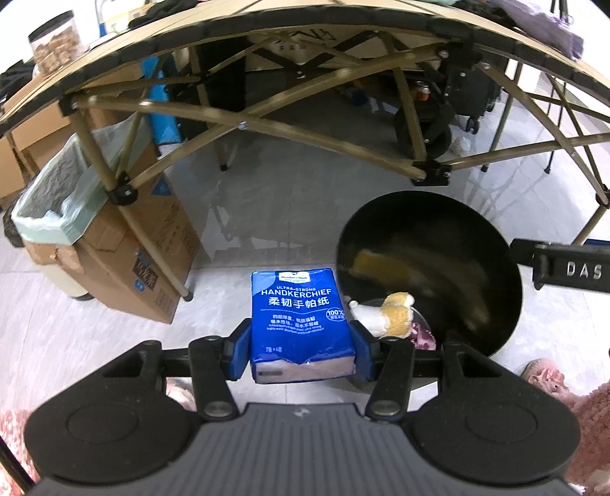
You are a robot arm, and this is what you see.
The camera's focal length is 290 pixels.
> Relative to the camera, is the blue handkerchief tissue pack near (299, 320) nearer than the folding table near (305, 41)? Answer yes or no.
Yes
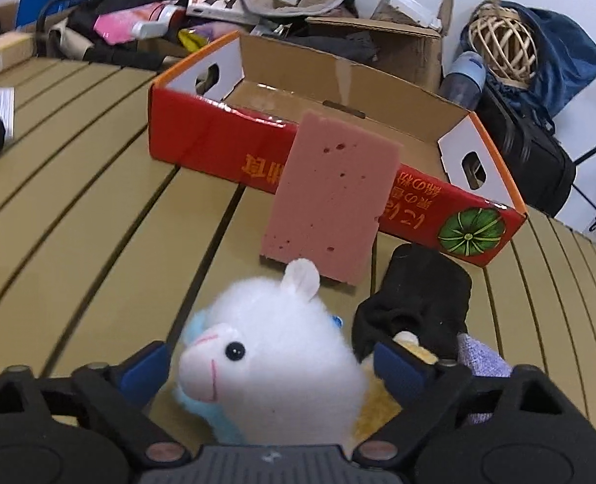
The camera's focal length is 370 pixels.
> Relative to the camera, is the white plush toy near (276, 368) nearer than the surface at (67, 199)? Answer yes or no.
Yes
